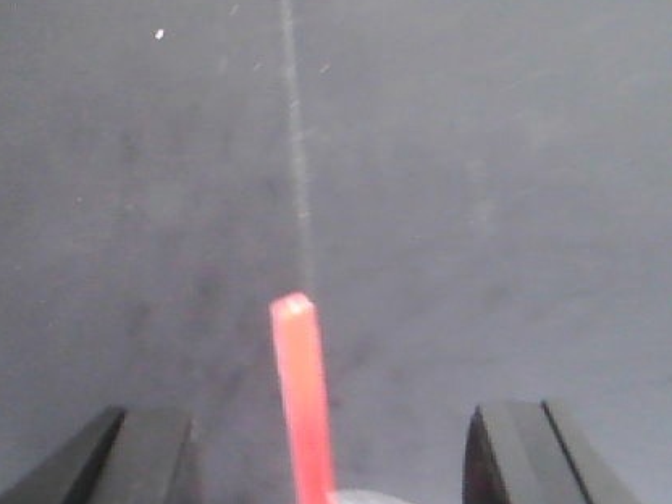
[request] Estimate the extra distance from the camera to the surface at x=441, y=412 compared with the surface at x=556, y=467. (in meters) Digits only.
[reply] 0.163
[request] Please tell me the depth of the surface at x=265, y=231 as seen from the camera. (in meters) Digits only.
[reply] 0.278
[request] The surface at x=598, y=310 or the surface at x=228, y=475, farther from camera?
[reply] surface at x=598, y=310
